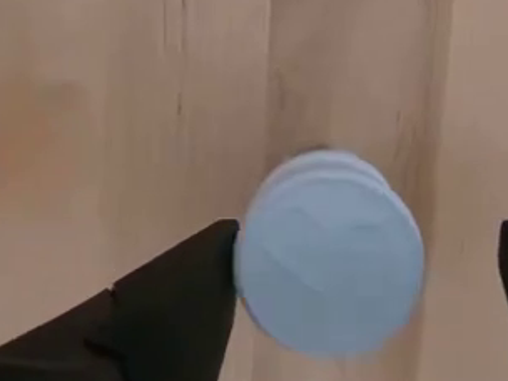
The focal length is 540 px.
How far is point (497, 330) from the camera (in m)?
0.16
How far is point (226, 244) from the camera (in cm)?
9.4
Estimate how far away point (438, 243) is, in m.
0.16
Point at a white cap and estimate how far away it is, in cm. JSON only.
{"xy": [326, 269], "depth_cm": 9.0}
